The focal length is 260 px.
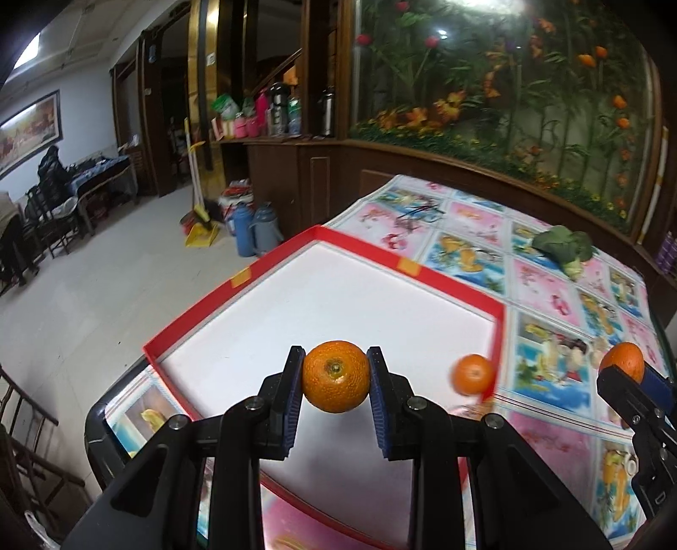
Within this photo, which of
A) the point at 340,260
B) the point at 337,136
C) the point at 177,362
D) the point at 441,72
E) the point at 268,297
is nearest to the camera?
the point at 177,362

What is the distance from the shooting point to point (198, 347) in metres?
0.214

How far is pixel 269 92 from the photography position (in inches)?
54.79

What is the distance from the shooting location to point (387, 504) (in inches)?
4.99

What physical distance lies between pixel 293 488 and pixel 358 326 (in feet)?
0.515

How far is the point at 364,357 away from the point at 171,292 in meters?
1.684

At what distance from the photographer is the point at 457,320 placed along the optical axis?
261mm

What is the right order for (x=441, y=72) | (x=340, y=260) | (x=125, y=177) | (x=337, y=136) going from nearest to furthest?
(x=340, y=260)
(x=441, y=72)
(x=337, y=136)
(x=125, y=177)

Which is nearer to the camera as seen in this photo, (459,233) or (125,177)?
(459,233)

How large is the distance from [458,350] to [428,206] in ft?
1.203

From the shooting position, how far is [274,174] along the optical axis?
1.465m

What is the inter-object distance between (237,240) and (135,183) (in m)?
2.580

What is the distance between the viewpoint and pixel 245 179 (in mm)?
1821

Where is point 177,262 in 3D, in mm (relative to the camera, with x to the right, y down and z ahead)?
(-1155, -171, 1660)

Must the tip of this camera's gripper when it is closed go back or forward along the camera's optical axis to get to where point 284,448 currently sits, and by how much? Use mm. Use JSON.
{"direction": "back", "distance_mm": 66}

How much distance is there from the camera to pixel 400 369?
0.212 metres

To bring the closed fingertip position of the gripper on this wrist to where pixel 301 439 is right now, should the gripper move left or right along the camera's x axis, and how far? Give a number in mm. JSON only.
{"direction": "left", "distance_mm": 24}

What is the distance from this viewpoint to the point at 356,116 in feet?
4.110

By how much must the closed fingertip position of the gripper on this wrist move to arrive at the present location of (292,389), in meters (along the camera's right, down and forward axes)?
(-0.015, 0.002, -0.042)

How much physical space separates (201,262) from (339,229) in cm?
158.4

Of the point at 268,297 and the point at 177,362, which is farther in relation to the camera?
the point at 268,297

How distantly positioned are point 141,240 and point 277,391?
2.619 m

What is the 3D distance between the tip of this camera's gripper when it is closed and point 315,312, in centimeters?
13.0

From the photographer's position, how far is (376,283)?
29.9 centimetres

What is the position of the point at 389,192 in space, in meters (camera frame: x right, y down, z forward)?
(0.117, -0.206, 0.540)

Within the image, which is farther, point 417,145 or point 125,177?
point 125,177

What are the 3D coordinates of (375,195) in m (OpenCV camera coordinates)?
(0.083, -0.188, 0.514)
